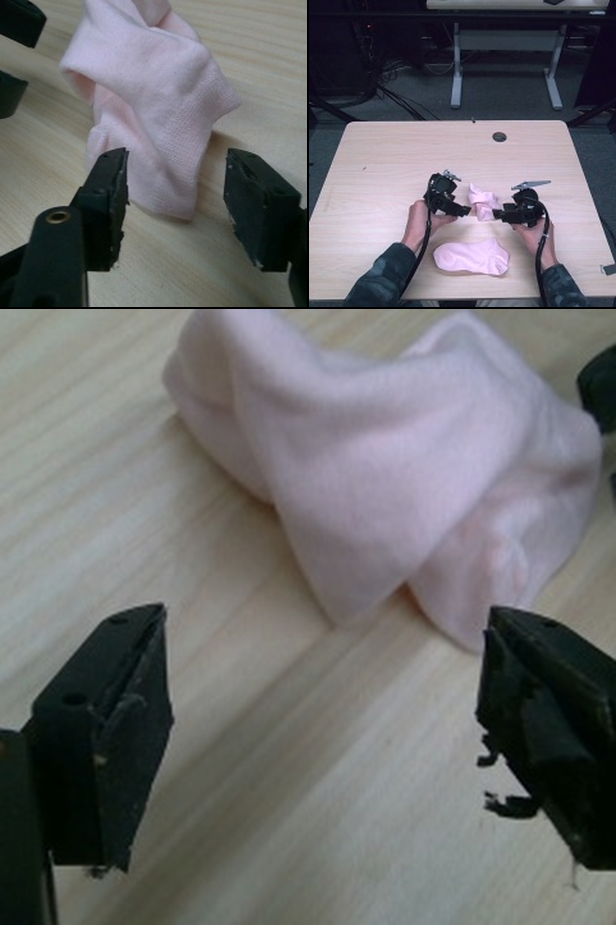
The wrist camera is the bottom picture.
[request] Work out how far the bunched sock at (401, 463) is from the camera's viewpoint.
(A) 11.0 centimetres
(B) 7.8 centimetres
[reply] A
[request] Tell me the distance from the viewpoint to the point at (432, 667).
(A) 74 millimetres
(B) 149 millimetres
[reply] B
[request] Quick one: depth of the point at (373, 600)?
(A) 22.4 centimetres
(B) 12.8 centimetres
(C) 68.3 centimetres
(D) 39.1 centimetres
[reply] B
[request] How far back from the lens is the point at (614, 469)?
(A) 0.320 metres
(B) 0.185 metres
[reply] B
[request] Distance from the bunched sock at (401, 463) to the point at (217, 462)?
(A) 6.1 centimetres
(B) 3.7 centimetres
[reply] A
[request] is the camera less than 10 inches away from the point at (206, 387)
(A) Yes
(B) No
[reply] A
